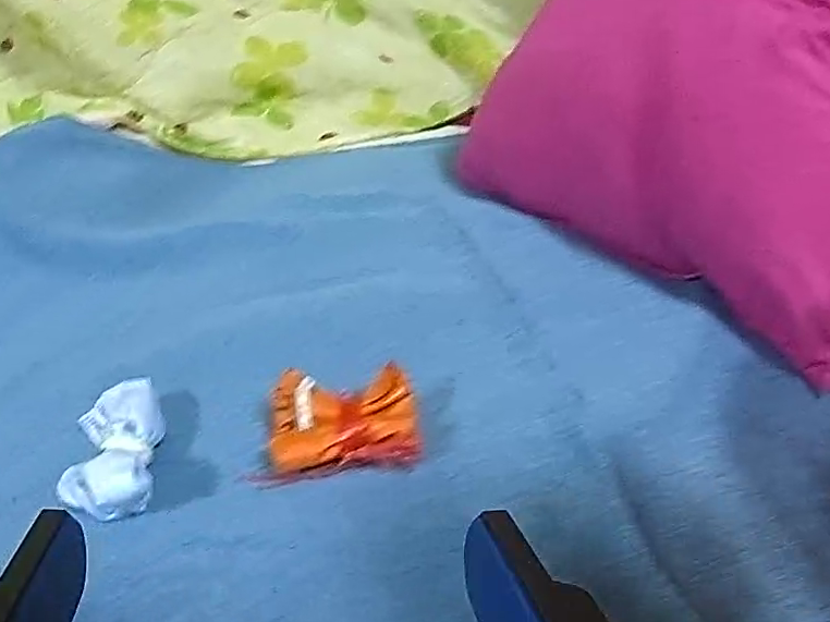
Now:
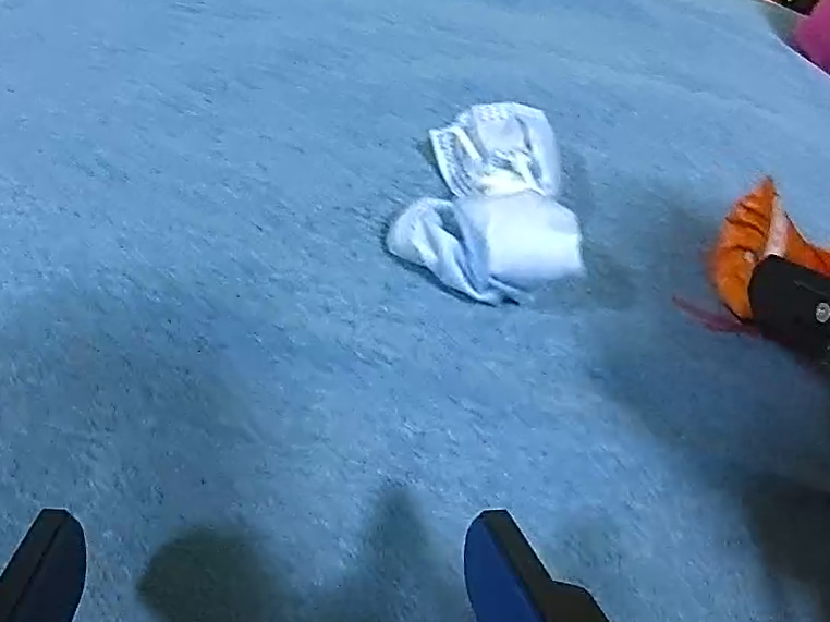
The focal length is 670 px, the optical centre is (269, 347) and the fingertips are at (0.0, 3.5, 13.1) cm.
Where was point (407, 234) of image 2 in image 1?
[62, 492]
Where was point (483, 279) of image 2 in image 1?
[101, 508]
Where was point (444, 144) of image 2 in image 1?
[88, 423]
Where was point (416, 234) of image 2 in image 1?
[65, 492]
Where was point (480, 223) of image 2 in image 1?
[89, 477]
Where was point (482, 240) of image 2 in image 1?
[88, 487]
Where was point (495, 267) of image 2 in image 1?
[99, 501]
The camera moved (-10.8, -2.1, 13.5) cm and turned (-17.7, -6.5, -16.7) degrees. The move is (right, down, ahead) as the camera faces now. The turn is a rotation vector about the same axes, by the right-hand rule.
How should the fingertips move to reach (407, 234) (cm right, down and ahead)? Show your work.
In image 1: (62, 492)
Lens distortion: too large to triangulate
Estimated depth ≈ 19.0 cm
Right of the camera = (x − centre x) × depth ÷ focal length = (407 − 269) × 19.0 ÷ 670 = 3.9 cm
Down from the camera = (y − centre y) × depth ÷ focal length = (234 − 347) × 19.0 ÷ 670 = -3.2 cm
Offset = (right, down, depth) − fingertips = (3.9, -3.2, 19.0) − (0.0, 3.5, 13.1) = (3.9, -6.7, 5.9) cm
Would the fingertips close on that exact spot? no
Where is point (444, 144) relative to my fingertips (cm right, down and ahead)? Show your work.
In image 1: (88, 423)
Lens distortion: too large to triangulate
Estimated depth ≈ 21.4 cm
Right of the camera ≈ 5.9 cm
Down from the camera ≈ -6.9 cm
Offset = (right, down, depth) − fingertips = (5.9, -6.9, 21.4) − (0.0, 3.5, 13.1) = (5.9, -10.4, 8.3) cm
Would the fingertips close on that exact spot? no
